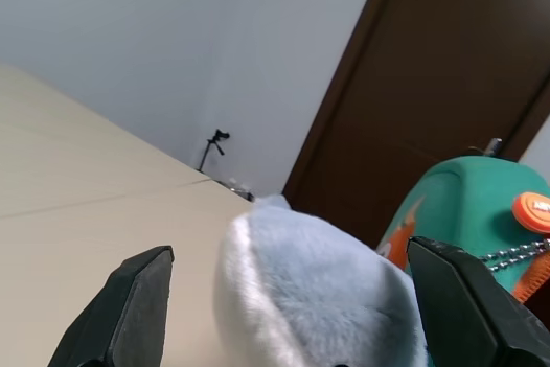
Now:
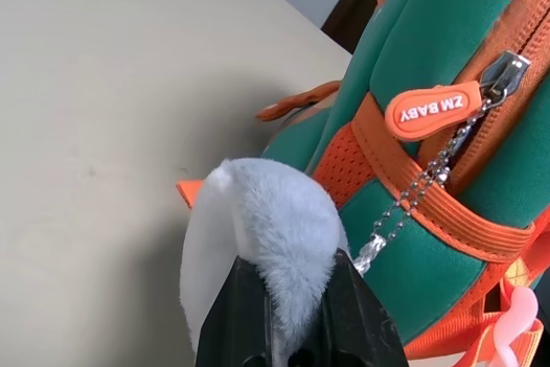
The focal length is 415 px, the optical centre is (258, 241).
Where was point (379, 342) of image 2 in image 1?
on the gripper
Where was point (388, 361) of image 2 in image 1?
on the gripper
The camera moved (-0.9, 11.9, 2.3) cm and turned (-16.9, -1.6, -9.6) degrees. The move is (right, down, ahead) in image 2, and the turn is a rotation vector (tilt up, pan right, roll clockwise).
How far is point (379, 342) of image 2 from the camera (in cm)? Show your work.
Same point in image 1: it moves with the camera, so can't triangulate
Depth by eye ≈ 8.3 cm
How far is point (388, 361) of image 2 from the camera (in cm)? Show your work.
Same point in image 1: it moves with the camera, so can't triangulate
Depth by eye ≈ 7.9 cm
